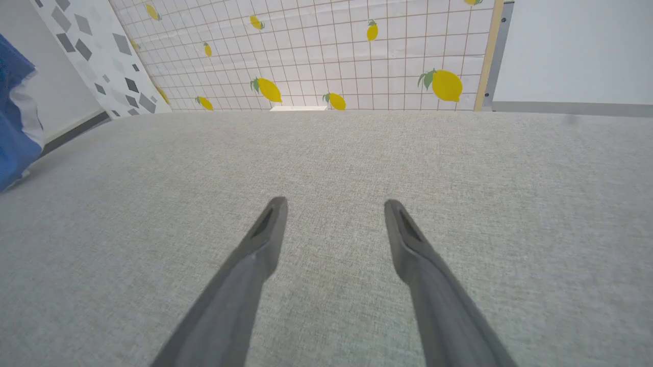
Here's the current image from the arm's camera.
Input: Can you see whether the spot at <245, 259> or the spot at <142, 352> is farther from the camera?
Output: the spot at <142, 352>
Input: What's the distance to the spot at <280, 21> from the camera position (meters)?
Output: 0.730 metres
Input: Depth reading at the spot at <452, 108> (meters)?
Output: 0.721 metres
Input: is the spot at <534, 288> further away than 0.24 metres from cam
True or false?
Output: false
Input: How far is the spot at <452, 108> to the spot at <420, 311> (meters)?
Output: 0.773 metres
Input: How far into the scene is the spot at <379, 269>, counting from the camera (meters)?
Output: 0.135 metres
